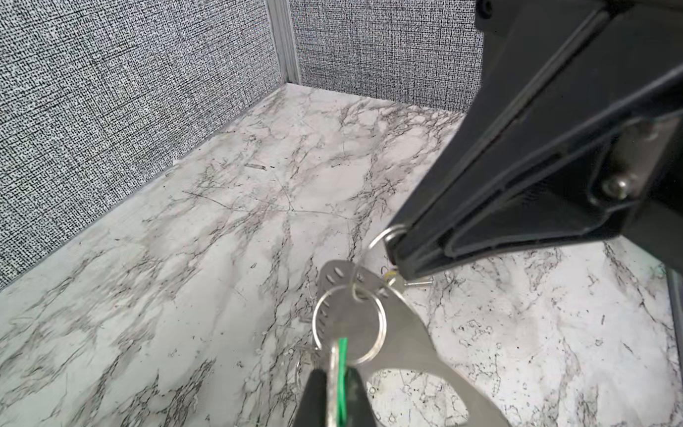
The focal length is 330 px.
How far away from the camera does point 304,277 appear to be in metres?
0.404

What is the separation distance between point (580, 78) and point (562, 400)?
0.310m

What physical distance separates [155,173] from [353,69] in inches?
18.86

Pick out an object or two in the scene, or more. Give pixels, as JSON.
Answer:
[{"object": "split ring", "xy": [383, 331]}, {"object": "small wire ring", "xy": [377, 239]}, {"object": "green-tagged key", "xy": [342, 367]}]

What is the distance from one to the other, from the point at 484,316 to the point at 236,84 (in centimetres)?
64.6

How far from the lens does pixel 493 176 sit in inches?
3.29

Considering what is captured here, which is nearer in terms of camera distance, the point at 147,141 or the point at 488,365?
the point at 488,365

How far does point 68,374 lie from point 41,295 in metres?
0.134

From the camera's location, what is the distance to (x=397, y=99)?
76.4 centimetres

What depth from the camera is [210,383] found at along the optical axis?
0.326 metres

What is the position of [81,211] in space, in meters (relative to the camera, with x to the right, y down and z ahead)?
(-0.416, -0.003, 0.516)

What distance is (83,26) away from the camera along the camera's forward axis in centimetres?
45.8

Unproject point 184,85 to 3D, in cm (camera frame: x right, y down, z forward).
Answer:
(-30.2, -23.0, 61.9)

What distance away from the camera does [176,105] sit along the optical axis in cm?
61.3

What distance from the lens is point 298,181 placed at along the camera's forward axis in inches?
20.90

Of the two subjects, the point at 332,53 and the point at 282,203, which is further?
the point at 332,53

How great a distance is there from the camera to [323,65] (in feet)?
2.633

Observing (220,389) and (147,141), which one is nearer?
(220,389)
